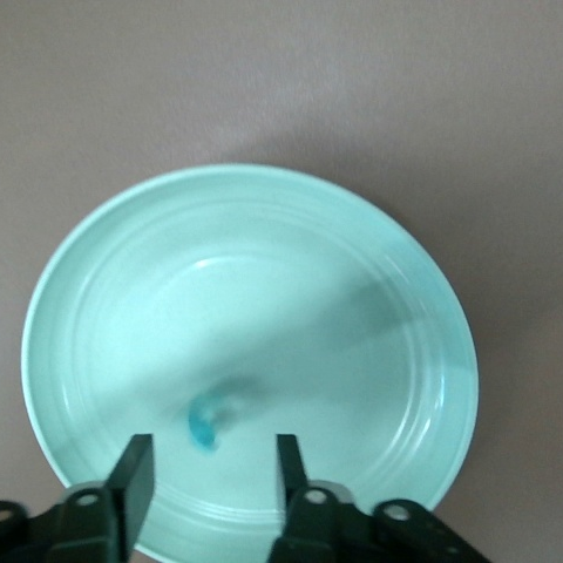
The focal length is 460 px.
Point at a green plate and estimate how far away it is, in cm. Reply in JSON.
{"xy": [97, 304], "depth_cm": 20.9}
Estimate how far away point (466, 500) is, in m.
0.223
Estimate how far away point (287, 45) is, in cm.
18.2
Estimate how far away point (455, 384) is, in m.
0.184
